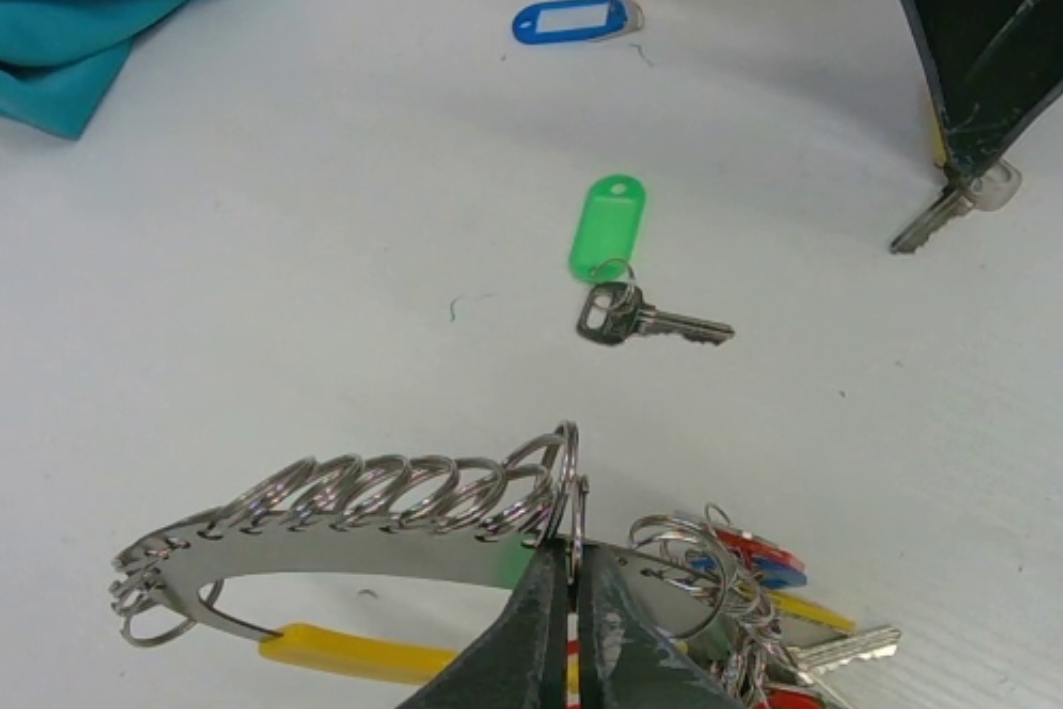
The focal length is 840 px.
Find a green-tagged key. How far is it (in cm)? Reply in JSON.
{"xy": [605, 240], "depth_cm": 29.4}
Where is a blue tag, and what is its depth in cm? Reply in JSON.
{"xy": [534, 16], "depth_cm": 35.0}
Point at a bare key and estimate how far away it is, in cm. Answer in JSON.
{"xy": [613, 314], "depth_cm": 28.2}
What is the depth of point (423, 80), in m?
0.347
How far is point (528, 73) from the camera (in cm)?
33.9
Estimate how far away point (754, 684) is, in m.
0.177
